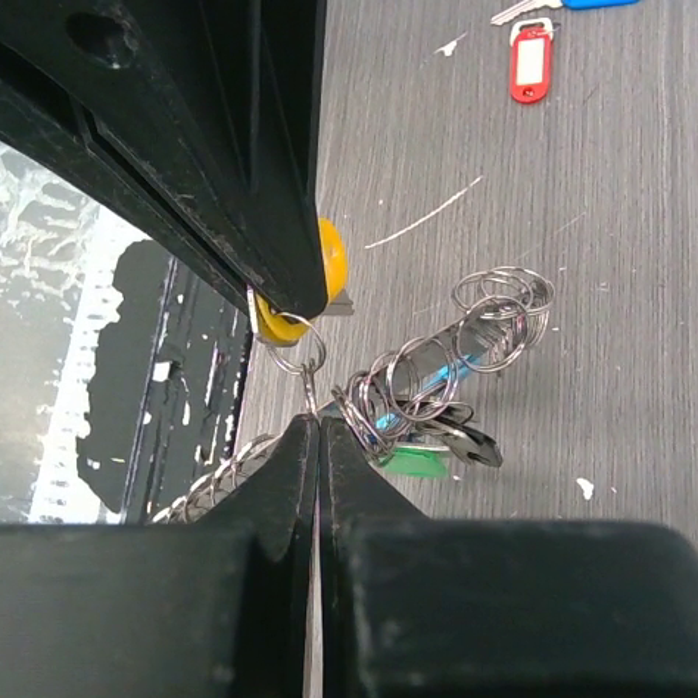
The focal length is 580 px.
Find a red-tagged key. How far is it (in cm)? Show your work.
Pixel: (530, 37)
Edges: (512, 59), (550, 60)
Span in pixels = √((550 - 512)² + (60 - 59)²) = 38 px
Physical span ≈ 2.2 cm
Distance from the camera = focal length · physical span / span in pixels = 580 · 2.2 / 38 = 33.6 cm
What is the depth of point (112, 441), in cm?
35.9
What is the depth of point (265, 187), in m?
0.125
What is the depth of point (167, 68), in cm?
8.8
